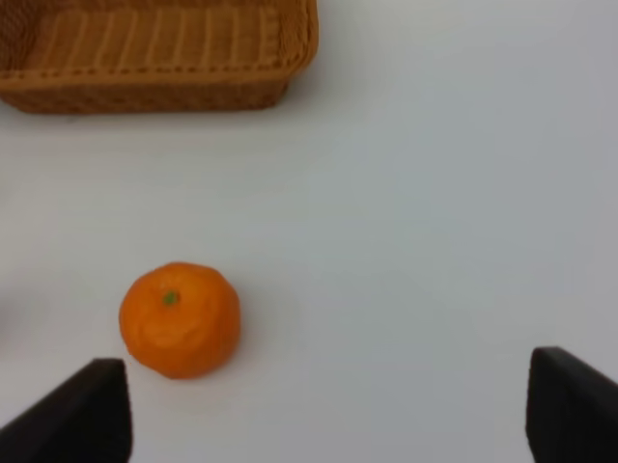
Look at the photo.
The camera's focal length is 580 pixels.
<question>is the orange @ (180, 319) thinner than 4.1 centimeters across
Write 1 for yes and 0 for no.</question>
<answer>0</answer>
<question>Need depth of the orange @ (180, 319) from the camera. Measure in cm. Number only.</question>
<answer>34.1</answer>
